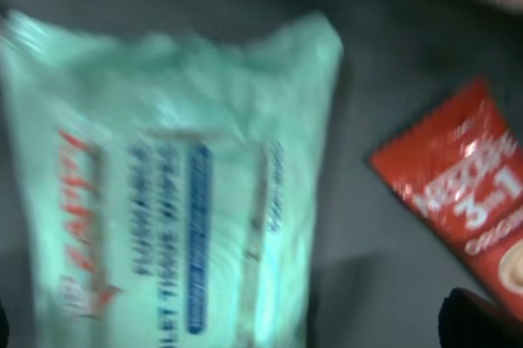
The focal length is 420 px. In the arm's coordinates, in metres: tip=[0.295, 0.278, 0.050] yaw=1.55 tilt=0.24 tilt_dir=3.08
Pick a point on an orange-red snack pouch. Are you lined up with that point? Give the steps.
Orange-red snack pouch: at (453, 165)
Where the gripper would land: (221, 294)
Error right in the image ≈ 0.062 m
Error up in the image ≈ 0.029 m
Image right, in the arm's axes = (cos(yaw), sin(yaw)) = (cos(1.55), sin(1.55)) = (0.021, 1.000)
Image up, in the arm's axes = (-sin(yaw), cos(yaw)) = (-1.000, 0.021)
Move = error right × image right + error up × image up = 0.062 × (0.021, 1.000) + 0.029 × (-1.000, 0.021) = (-0.028, 0.063) m
New position = tip + move = (0.295, 0.278) + (-0.028, 0.063) = (0.267, 0.341) m
Length of the move = √((-0.028)² + 0.063²) = 0.069 m
Lined up (within 0.02 m)? 0.069 ≥ 0.02, so no
